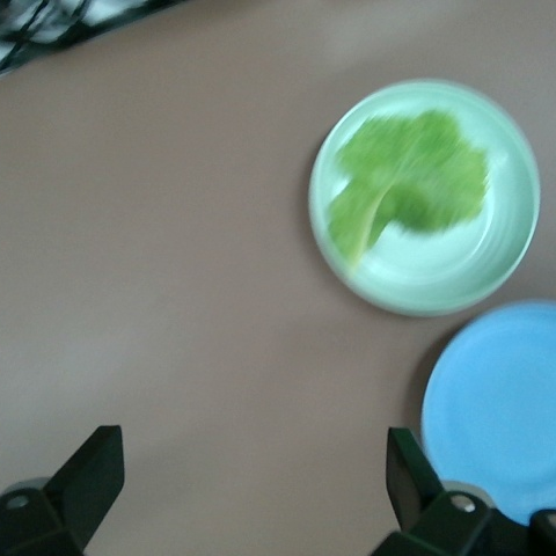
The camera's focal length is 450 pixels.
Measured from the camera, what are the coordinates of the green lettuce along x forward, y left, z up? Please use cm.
(38.7, -11.5, 9.4)
